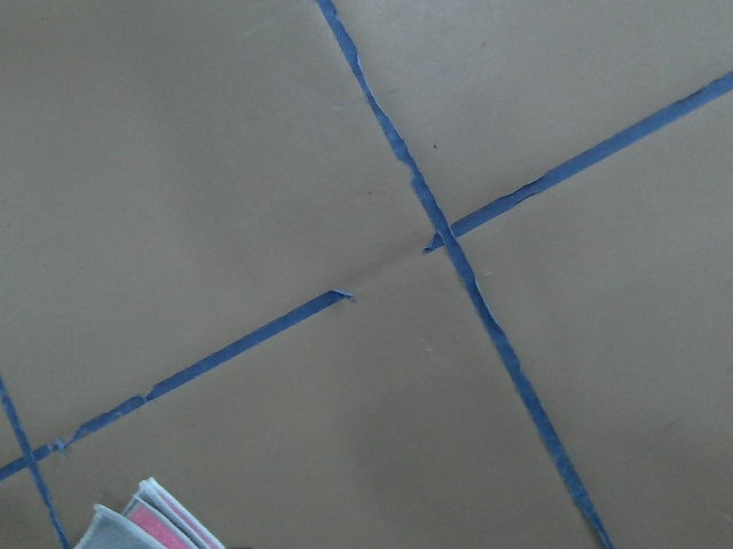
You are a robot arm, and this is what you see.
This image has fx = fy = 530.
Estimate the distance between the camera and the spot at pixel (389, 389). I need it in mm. The spot at pixel (389, 389) sits about 374mm away.
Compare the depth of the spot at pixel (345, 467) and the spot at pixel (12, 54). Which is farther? The spot at pixel (12, 54) lies farther out.
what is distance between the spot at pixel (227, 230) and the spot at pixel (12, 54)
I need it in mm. Just about 260mm.
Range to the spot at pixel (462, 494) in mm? Close to 361mm.
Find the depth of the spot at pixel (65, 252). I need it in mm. The camera is 442mm from the spot at pixel (65, 252).
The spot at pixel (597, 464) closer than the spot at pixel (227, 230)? yep
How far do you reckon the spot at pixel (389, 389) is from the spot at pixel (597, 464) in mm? Roughly 142mm.
